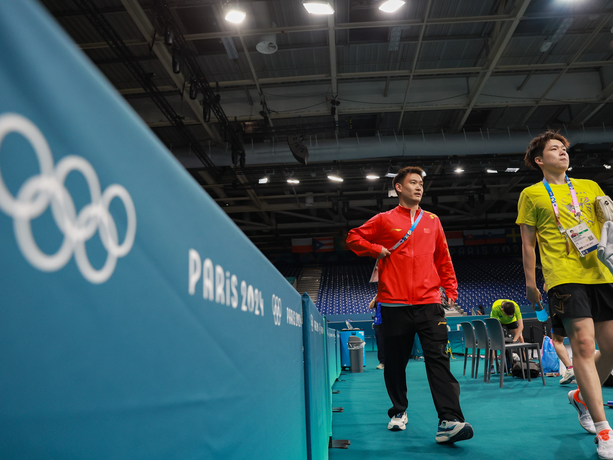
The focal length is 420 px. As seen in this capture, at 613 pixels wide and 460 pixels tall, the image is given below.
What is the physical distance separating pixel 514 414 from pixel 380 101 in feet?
24.2

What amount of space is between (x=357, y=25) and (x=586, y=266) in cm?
593

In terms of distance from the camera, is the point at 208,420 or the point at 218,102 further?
the point at 218,102

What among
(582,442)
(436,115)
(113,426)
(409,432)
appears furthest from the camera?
(436,115)

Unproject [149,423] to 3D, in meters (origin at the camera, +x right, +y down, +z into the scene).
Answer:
(-0.12, 0.15, 0.32)

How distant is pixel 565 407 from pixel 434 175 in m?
9.69

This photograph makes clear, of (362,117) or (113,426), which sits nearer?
(113,426)

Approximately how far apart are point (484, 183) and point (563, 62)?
18.0 ft

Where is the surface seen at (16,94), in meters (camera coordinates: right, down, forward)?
(-0.15, -0.07, 0.22)

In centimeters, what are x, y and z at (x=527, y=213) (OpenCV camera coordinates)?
(116, -9, 216)

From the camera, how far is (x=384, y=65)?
8371mm

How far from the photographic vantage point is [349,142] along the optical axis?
10.1m

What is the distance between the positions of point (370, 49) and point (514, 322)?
213 inches

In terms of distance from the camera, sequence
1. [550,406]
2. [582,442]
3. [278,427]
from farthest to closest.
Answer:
[550,406], [582,442], [278,427]

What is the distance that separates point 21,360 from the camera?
206mm

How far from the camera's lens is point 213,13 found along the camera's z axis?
267 inches

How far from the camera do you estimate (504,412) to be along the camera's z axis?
298 cm

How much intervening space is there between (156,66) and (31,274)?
29.3ft

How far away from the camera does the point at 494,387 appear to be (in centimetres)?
439

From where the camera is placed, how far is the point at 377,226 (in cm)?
266

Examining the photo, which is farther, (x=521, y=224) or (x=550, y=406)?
(x=550, y=406)

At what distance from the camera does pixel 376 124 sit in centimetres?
1081

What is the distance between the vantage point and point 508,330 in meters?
5.69
